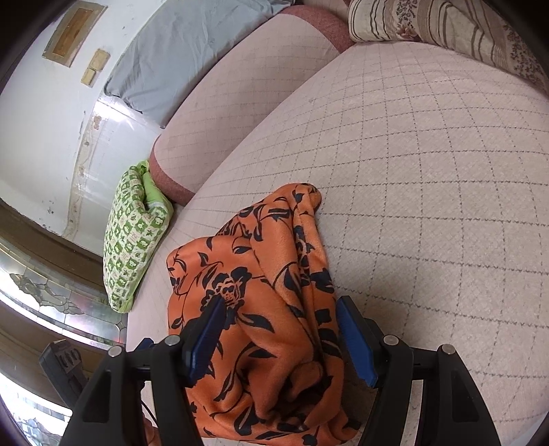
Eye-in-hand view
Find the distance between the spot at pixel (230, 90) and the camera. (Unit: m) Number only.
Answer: 0.450
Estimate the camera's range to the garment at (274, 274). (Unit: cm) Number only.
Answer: 14.3
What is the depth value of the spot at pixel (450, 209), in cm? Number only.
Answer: 12.0
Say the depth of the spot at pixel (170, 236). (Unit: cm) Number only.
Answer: 60.9
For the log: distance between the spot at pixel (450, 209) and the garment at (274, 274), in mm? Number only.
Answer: 144
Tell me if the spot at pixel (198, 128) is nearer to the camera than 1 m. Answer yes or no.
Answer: Yes
